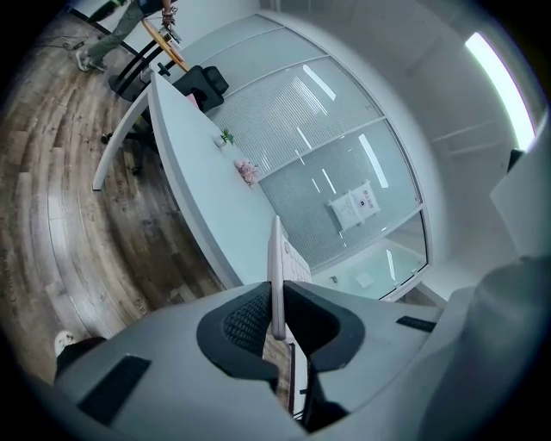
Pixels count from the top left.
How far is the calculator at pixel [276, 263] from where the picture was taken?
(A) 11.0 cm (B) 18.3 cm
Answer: (A) 11.0 cm
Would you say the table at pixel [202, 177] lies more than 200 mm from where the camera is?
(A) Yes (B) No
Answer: (A) Yes
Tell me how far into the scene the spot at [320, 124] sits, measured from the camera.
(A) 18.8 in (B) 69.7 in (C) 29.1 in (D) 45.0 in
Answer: (D) 45.0 in
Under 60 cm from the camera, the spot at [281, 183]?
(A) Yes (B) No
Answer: (B) No
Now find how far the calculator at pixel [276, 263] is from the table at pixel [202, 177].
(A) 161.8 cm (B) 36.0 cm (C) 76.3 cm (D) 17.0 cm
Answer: (B) 36.0 cm
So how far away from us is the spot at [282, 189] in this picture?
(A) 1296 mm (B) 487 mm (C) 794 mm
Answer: (A) 1296 mm
